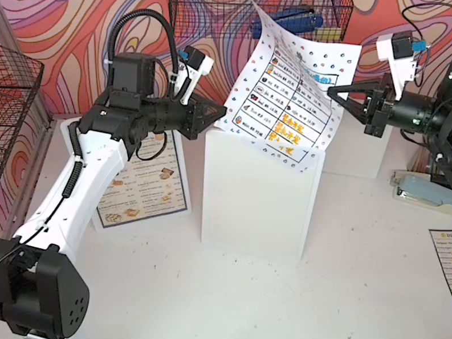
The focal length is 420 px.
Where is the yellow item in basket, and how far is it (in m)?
(326, 32), 0.856 m
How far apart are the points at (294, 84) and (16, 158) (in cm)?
78.2
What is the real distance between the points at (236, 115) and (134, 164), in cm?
26.5
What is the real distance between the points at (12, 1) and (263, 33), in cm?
63.1
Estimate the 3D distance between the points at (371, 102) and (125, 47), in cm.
69.8
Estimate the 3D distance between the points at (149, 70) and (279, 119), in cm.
26.1
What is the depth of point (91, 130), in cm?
57.6
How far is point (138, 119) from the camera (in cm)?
61.5
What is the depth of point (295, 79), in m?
0.756
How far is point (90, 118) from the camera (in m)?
0.591
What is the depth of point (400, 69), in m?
0.607
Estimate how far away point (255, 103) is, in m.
0.777
